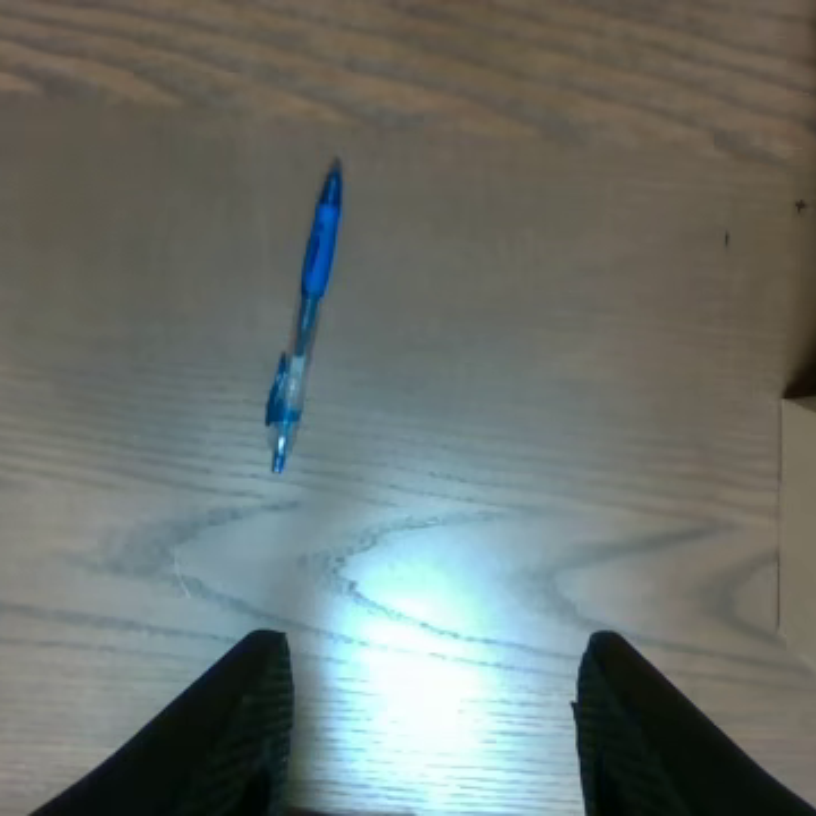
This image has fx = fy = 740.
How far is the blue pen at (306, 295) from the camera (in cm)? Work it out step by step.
Actual span ≈ 14.7 cm
Opposite edges: (272, 469), (333, 162)
Span in pixels = √((333 - 272)² + (469 - 162)²) = 313 px
Depth = focal length × actual span / span in pixels = 740 × 14.7 / 313 = 34.8 cm
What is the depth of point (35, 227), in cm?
33.0
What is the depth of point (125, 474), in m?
0.359
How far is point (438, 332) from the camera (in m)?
0.352
